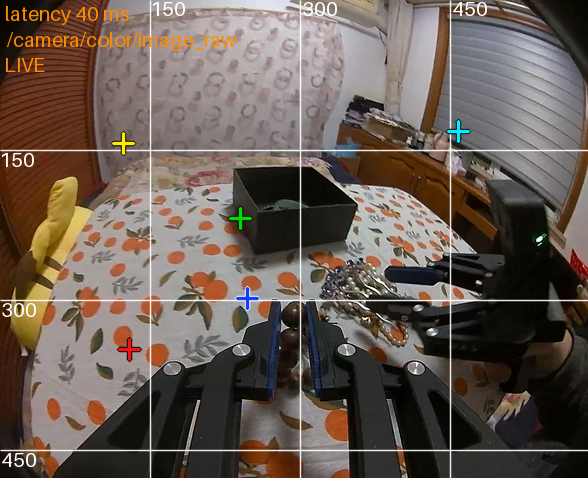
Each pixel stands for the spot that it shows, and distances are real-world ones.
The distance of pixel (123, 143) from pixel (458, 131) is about 2938 mm.
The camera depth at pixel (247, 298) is 204 mm.
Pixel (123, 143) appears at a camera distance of 1441 mm.
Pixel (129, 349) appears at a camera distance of 137 mm.
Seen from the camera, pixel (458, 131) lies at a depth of 1336 mm.
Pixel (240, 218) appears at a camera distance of 295 mm.
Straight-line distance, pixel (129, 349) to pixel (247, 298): 120 mm.
